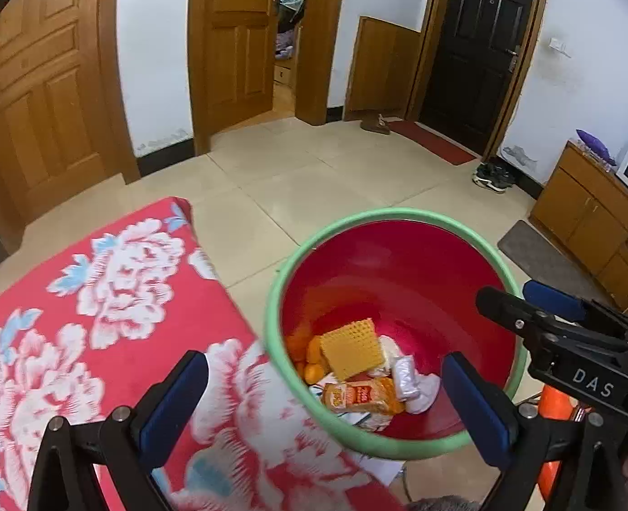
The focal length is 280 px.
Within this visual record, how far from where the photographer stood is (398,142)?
184.5 centimetres

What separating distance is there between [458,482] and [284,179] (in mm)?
1393

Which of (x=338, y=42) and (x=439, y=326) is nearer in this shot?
(x=439, y=326)

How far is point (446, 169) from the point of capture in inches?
64.38

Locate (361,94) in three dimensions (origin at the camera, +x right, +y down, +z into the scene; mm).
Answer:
(354, -1273, 1915)

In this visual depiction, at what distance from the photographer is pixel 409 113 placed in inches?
88.77

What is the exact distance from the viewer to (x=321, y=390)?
36.8 centimetres

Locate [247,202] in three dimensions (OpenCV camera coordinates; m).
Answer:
(-0.293, -0.233, 1.188)

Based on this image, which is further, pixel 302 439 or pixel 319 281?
pixel 319 281

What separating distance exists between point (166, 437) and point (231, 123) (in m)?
2.091

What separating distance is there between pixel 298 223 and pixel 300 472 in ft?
3.369

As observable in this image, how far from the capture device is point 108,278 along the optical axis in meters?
0.196

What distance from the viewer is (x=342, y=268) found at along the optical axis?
0.325 meters

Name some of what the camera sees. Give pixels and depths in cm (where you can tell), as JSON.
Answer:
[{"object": "red floral cloth", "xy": [104, 336], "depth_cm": 15.9}, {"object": "yellow foam net", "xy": [351, 350]}, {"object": "orange noodle packet", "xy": [358, 397], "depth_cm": 33.4}, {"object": "wooden cabinet", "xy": [594, 218]}, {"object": "clear plastic bag", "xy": [406, 375]}]

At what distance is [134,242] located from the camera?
228 millimetres

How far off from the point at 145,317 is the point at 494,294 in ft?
0.769

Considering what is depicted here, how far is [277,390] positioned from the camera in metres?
0.151

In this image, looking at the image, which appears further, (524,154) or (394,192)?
(524,154)
